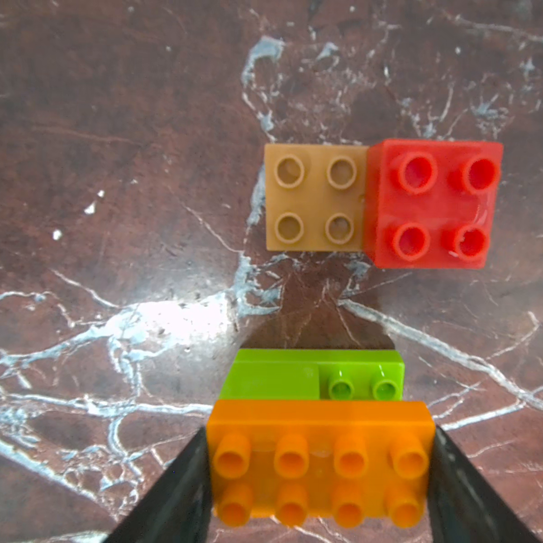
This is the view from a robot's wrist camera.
Facing the lens head-on, would the lime-green brick at <356, 374> be off to your right or left?
Answer:
left
With y measured upward from the image's bottom edge, is the y of the orange brick at <305, 459> greater than the y of the lime-green brick at <356, 374>?
Answer:
no
